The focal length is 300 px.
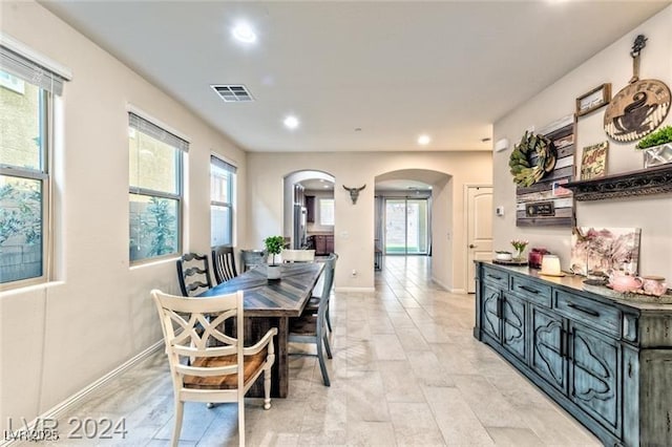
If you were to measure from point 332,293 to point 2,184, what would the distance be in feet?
15.0

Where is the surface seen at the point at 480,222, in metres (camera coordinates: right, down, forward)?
(2.71, -0.01, 5.67)

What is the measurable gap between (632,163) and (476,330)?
2168 mm

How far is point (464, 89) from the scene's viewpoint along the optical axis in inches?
122

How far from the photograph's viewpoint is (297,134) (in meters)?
4.71

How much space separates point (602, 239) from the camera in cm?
238

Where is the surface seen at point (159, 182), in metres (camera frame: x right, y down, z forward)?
(-1.93, -0.45, 3.29)

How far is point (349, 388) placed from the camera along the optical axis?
7.93 ft

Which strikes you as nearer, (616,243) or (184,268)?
(616,243)

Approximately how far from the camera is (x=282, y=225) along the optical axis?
606 cm

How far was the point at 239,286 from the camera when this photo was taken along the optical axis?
2670 millimetres

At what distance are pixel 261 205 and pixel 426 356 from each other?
13.7ft

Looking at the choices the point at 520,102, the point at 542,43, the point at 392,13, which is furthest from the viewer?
the point at 520,102

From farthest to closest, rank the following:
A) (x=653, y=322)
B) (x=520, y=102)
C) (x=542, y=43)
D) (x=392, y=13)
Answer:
1. (x=520, y=102)
2. (x=542, y=43)
3. (x=392, y=13)
4. (x=653, y=322)

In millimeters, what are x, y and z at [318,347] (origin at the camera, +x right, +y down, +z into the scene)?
(-139, 996, 2414)

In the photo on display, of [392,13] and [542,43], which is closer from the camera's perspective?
[392,13]

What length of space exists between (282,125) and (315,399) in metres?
3.40

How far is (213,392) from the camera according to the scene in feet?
5.49

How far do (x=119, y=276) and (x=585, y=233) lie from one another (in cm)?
398

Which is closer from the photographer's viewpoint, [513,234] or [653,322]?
[653,322]

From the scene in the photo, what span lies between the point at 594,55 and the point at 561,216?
1367 millimetres

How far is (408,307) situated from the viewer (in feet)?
15.4

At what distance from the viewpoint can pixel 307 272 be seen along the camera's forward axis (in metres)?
3.37
